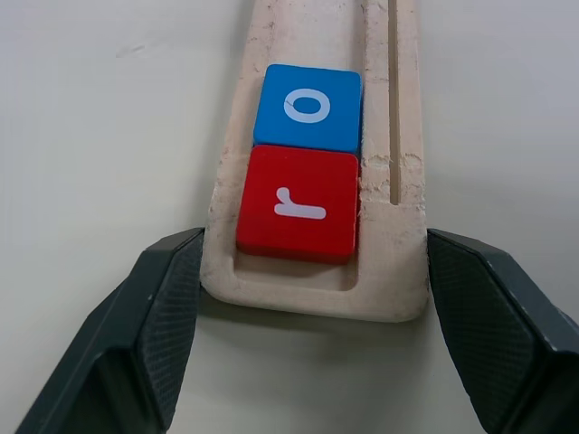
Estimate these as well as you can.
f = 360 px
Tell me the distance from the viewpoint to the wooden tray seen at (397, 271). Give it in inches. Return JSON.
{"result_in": 3.7}
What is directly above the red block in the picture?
It is a blue block with a white 0 on it.
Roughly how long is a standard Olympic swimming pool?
50 metres
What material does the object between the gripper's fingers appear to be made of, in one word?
Wood
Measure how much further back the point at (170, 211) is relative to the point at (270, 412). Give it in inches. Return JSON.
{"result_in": 1.0}
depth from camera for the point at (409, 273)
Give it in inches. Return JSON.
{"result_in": 3.7}
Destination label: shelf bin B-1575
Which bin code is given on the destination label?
B-1575
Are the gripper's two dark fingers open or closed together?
Open
